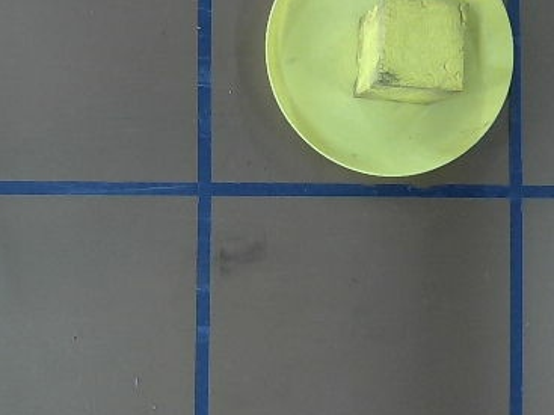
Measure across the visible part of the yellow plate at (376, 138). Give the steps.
Actual span ≈ 18.3 cm
Edges: (266, 51), (512, 51)
Apparent span = 512 - 266 = 246 px
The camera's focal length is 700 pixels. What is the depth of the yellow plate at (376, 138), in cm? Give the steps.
Distance = focal length · actual span / apparent span = 700 · 18.3 / 246 = 52.1 cm
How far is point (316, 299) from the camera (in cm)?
51.9
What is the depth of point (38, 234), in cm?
50.7
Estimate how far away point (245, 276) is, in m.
0.516
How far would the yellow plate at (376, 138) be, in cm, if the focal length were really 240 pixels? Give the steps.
Distance = focal length · actual span / apparent span = 240 · 18.3 / 246 = 17.9 cm
